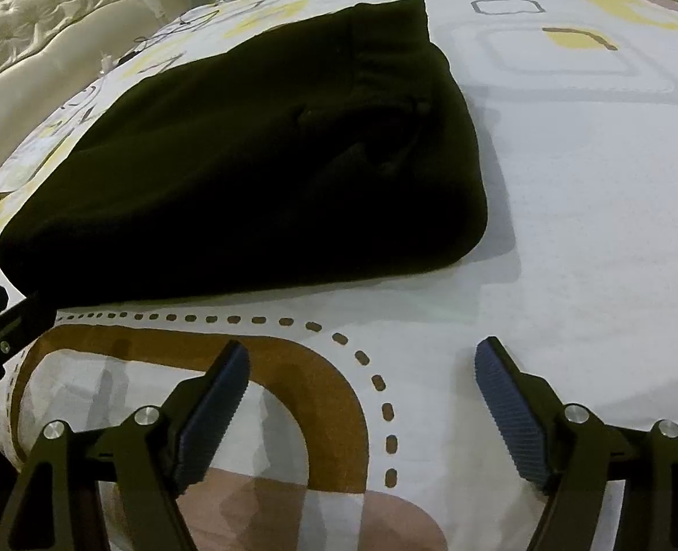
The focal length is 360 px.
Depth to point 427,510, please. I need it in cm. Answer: 9.0 cm
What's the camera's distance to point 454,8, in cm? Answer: 38.4 cm
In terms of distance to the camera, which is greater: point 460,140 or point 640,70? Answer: point 640,70
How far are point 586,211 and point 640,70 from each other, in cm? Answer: 24.6 cm
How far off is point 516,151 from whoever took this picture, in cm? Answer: 17.4 cm
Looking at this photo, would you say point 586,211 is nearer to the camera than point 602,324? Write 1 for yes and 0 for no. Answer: 0
